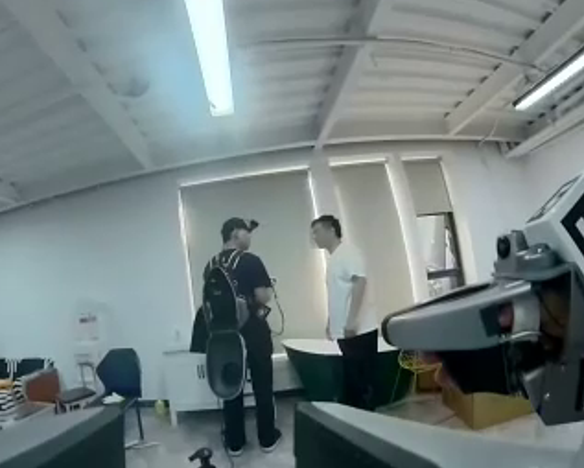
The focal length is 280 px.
Tell which is farther away: the point at (269, 187) or the point at (155, 365). Looks like the point at (269, 187).
At what distance from the camera does the point at (253, 386) appear? That's 1.75 metres.
Does the point at (397, 389) fall at a range of less than 1 metre from the camera? Yes or no? no
Tell me how far into the scene the point at (426, 139) sits, measured from the camera. 3.58 metres.
